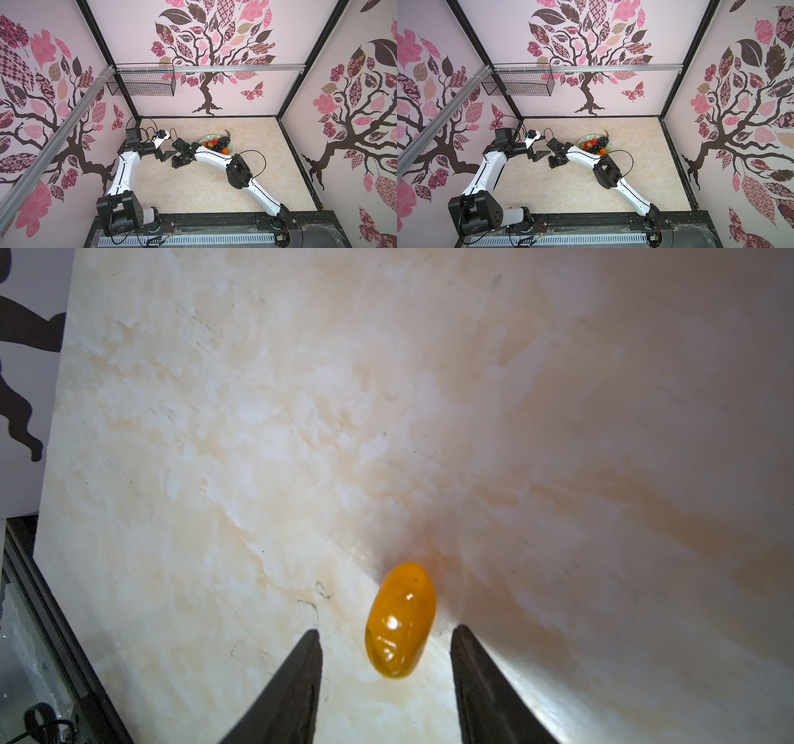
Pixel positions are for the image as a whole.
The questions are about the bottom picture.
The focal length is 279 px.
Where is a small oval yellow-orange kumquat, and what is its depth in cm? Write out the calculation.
Position in the image: (399, 620)
Edges: (370, 609), (430, 630)
Span in the image = sqrt((430 - 370)**2 + (630 - 609)**2) = 64 px
Real span ~ 2.1 cm
Distance from the camera = focal length * real span / span in the image = 279 * 2.1 / 64 = 9.2 cm
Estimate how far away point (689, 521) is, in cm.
7.5
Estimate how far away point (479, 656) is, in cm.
7.7
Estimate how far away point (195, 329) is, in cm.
15.3
